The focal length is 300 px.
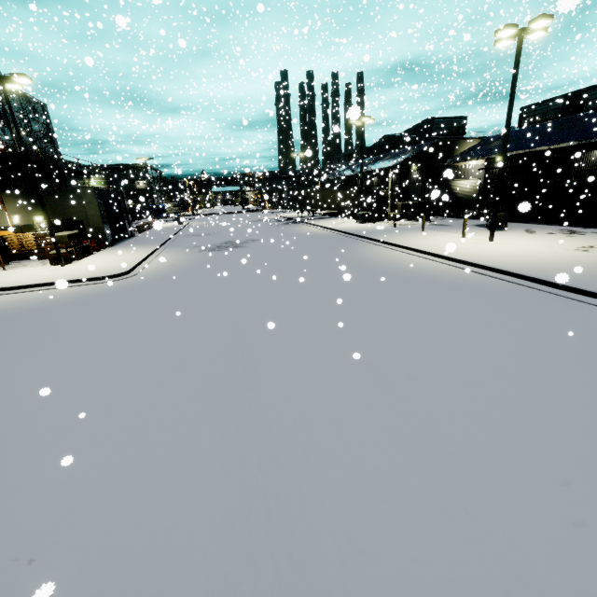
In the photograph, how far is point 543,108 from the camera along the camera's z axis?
99.4 feet

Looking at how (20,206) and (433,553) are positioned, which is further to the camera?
(20,206)

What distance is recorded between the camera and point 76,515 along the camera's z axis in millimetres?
3596

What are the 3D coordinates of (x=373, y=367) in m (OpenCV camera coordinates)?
(1.56, 1.43, 6.21)

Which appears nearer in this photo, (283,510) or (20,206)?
(283,510)

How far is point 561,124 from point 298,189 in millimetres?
25365

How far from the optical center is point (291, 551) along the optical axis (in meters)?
3.08

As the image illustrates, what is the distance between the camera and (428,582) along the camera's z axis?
277 centimetres

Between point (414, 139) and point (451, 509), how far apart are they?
135 ft

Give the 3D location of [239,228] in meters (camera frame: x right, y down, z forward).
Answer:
(-7.49, -8.91, 37.75)

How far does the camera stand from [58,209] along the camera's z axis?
24.1 metres

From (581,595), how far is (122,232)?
36.7m

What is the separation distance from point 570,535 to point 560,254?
1423 cm

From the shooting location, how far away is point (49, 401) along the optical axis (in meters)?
5.80

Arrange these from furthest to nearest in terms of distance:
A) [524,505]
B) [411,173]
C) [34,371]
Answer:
[411,173], [34,371], [524,505]

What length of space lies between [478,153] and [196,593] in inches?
1425

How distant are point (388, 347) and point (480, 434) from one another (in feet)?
9.10

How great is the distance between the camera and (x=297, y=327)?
828cm

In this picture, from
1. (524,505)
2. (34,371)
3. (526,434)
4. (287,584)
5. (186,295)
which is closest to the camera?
(287,584)

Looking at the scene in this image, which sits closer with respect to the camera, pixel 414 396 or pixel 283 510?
pixel 283 510

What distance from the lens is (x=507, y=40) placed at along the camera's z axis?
14.5 meters

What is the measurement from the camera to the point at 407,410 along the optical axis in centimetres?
491

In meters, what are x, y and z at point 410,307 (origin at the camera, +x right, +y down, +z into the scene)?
(3.46, 0.27, 9.18)
